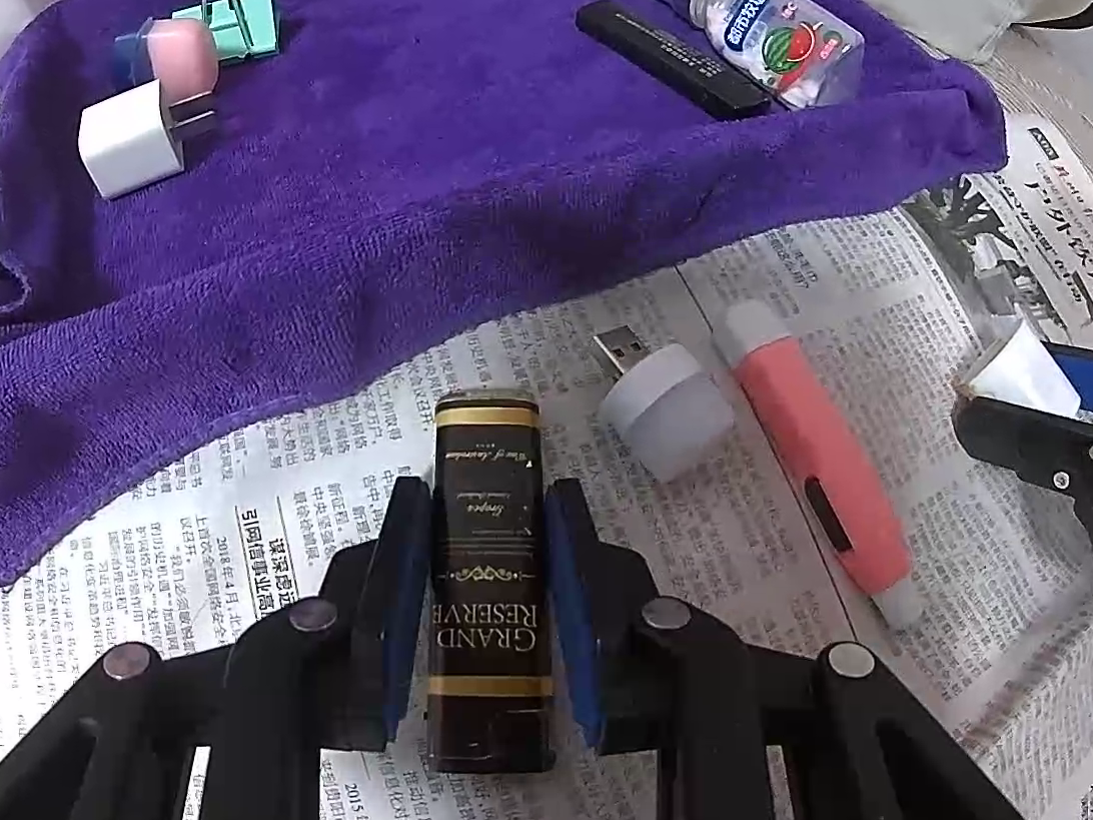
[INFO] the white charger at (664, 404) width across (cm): 2.2
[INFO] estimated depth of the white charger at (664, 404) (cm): 11.9
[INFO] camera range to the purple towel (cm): 17.6
